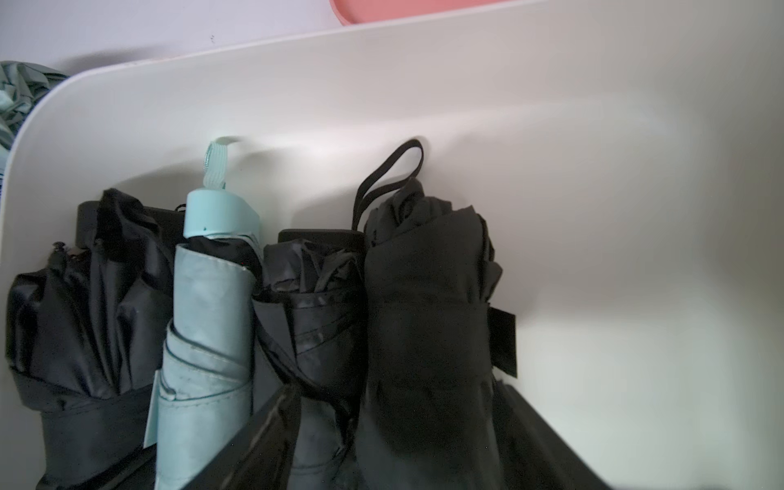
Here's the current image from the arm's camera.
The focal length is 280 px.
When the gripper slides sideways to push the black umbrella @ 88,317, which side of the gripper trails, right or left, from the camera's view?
right
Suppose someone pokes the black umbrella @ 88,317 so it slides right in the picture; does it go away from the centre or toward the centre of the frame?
toward the centre
